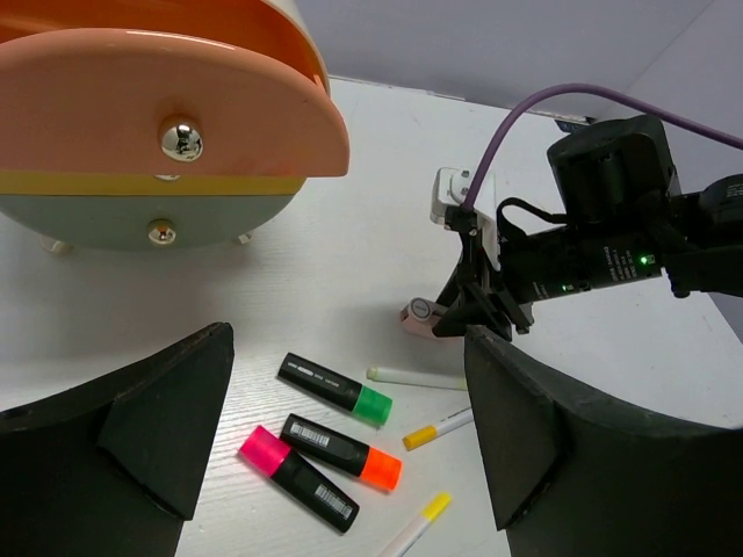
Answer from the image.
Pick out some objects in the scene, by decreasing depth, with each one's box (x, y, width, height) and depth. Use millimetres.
white marker pen: [403, 407, 71, 43], 441 mm
white marker pen: [367, 367, 100, 23], 430 mm
white marker pen: [378, 492, 74, 65], 390 mm

